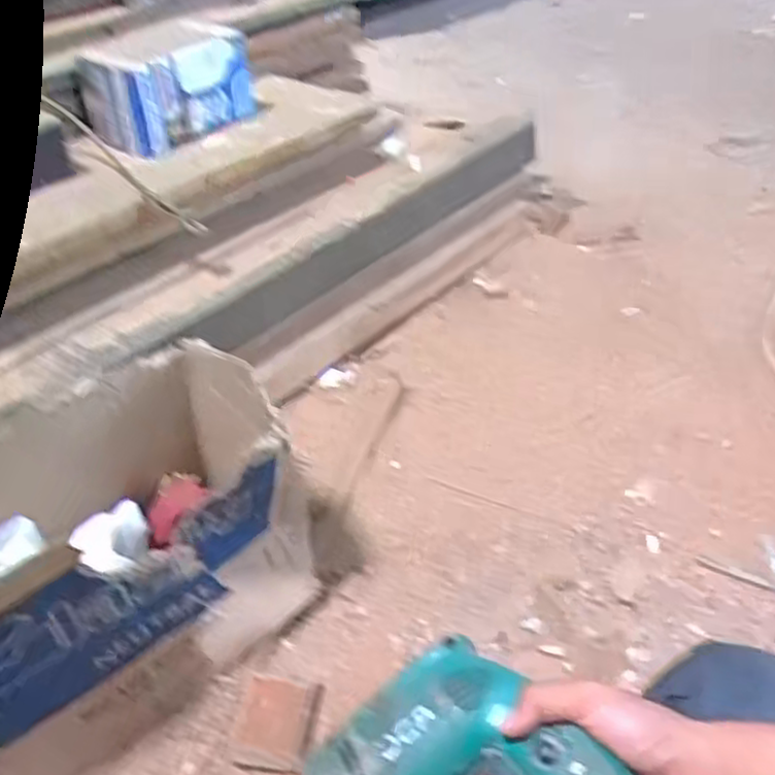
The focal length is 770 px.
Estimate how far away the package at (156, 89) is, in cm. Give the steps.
Edge pixels: (84, 109), (249, 67)
Physical size ≈ 26.9 cm
Size in pixels = sqrt((249 - 84)^2 + (109 - 67)^2) = 170 px
Distance from the camera = focal length * physical size / size in pixels = 770 * 26.9 / 170 = 121.8 cm
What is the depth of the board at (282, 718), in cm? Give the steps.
Edge pixels: (285, 678), (261, 771)
Physical size ≈ 8.5 cm
Size in pixels = sqrt((285 - 261)^2 + (771 - 678)^2) = 96 px
Distance from the camera = focal length * physical size / size in pixels = 770 * 8.5 / 96 = 68.2 cm
